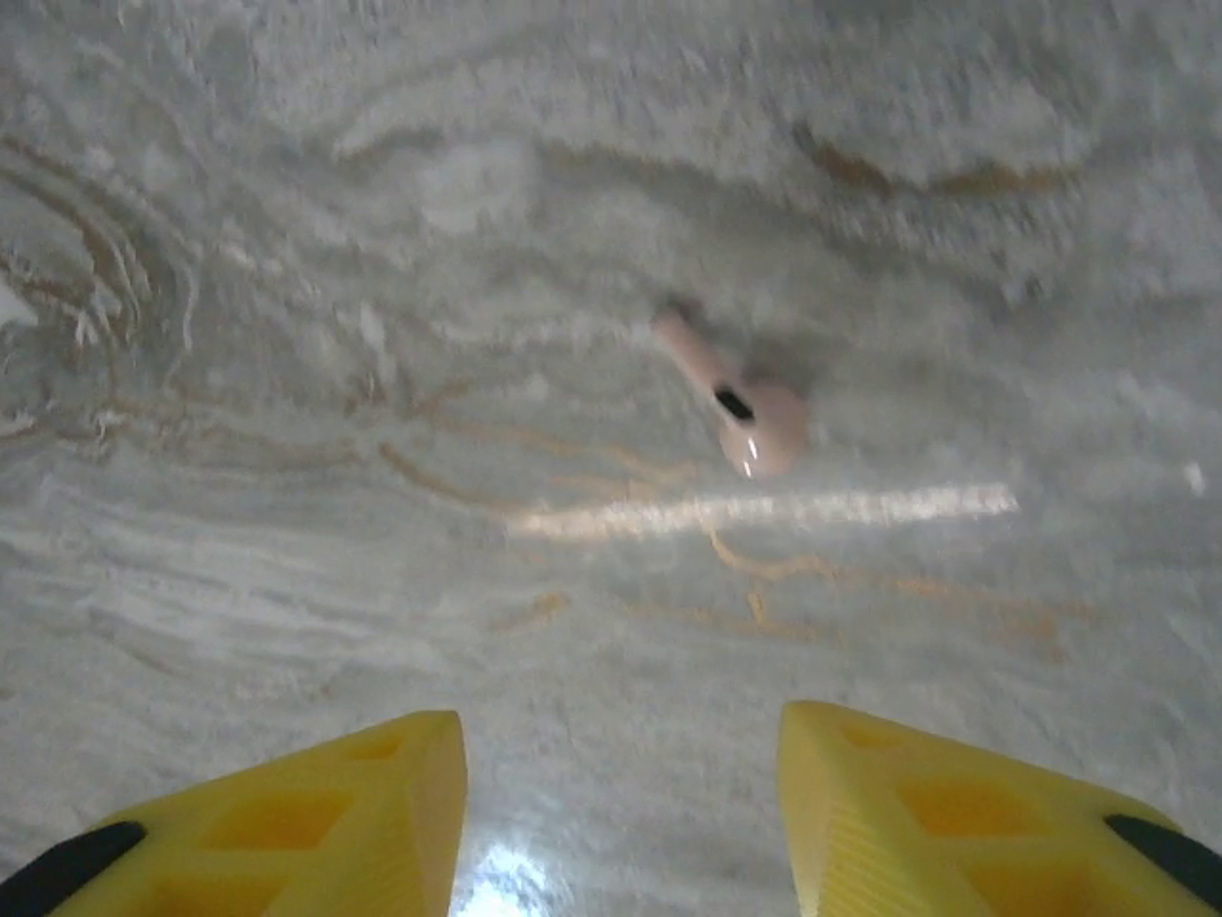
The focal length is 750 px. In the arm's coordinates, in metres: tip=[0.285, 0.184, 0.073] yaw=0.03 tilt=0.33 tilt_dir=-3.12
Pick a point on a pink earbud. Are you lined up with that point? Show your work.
Pink earbud: pixel (743, 405)
Spot straight below the gripper: (718, 514)
Gap right in the image: about 0.006 m
Gap up in the image: about 0.028 m
Image right, in the arm's axes = (cos(yaw), sin(yaw)) = (cos(0.03), sin(0.03)) = (1.000, 0.030)
Image up, in the arm's axes = (-sin(yaw), cos(yaw)) = (-0.030, 1.000)
Move = gap right * image right + gap up * image up = 0.006 * (1.000, 0.030) + 0.028 * (-0.030, 1.000) = (0.005, 0.028) m
Goal = tip + move = (0.285, 0.184) + (0.005, 0.028) = (0.290, 0.212) m
Length of the move = sqrt(0.005^2 + 0.028^2) = 0.028 m
Lined up (within 0.02 m)? 0.028 >= 0.02, so no
